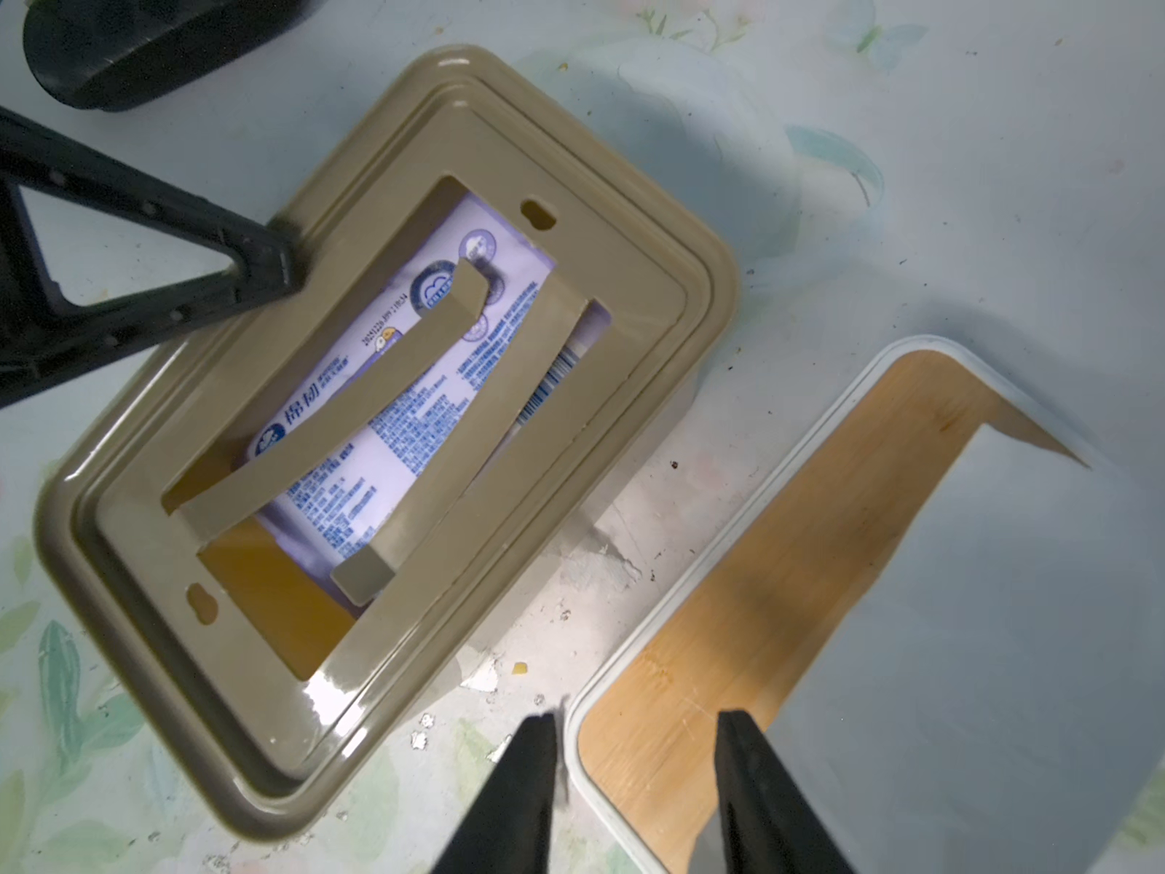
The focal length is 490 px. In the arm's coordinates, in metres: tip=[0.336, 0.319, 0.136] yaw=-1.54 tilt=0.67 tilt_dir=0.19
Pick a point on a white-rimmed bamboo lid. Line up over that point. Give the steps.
White-rimmed bamboo lid: pixel (786, 545)
Going straight down, the gripper lands at: (647, 664)
Offset right in the image ≈ 0.044 m
Offset up in the image ≈ 0.035 m
Image right, in the arm's axes = (cos(yaw), sin(yaw)) = (cos(-1.54), sin(-1.54)) = (0.031, -1.000)
Image up, in the arm's axes = (-sin(yaw), cos(yaw)) = (1.000, 0.031)
Move = offset right × image right + offset up × image up = 0.044 × (0.031, -1.000) + 0.035 × (1.000, 0.031) = (0.036, -0.043) m
New position = tip + move = (0.336, 0.319) + (0.036, -0.043) = (0.372, 0.276) m
Distance to move = √(0.036² + (-0.043)²) = 0.056 m
Lined up before moving (within 0.02 m)? 0.056 ≥ 0.02, so no
